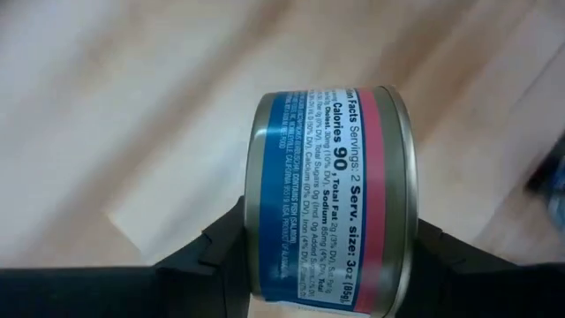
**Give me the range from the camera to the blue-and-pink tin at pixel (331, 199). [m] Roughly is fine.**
Approximately 0.07 metres

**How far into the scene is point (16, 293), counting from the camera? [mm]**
Approximately 36 millimetres

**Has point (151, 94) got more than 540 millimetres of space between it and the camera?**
No

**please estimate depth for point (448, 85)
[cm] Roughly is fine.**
Approximately 26 centimetres

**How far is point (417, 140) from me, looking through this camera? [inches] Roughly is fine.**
Approximately 10 inches

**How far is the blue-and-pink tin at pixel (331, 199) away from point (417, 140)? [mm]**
Approximately 208 millimetres

